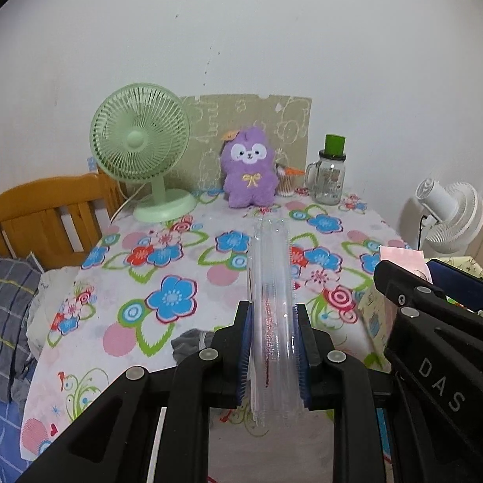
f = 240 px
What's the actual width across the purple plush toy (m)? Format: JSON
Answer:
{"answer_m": 0.130}
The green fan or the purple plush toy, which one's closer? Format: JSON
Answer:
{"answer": "green fan"}
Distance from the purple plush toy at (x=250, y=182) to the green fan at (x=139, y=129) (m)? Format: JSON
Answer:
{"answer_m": 0.292}
